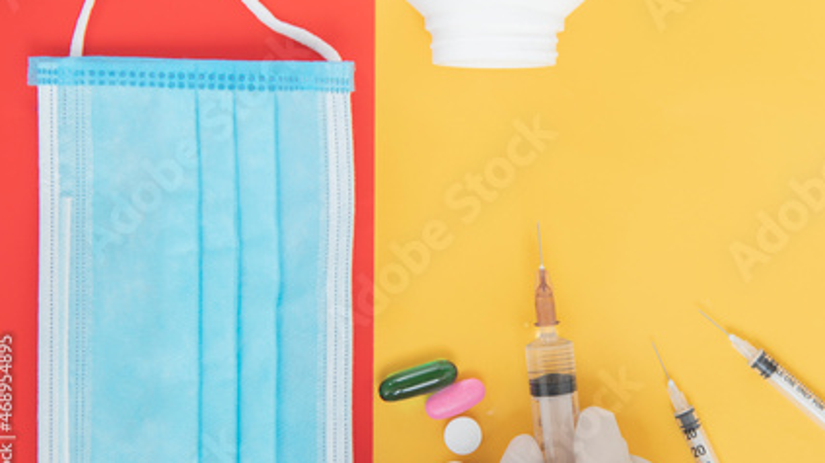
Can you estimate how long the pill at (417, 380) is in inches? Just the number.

1.0

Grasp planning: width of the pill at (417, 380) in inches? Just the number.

0.3

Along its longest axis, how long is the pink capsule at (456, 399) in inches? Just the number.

0.7

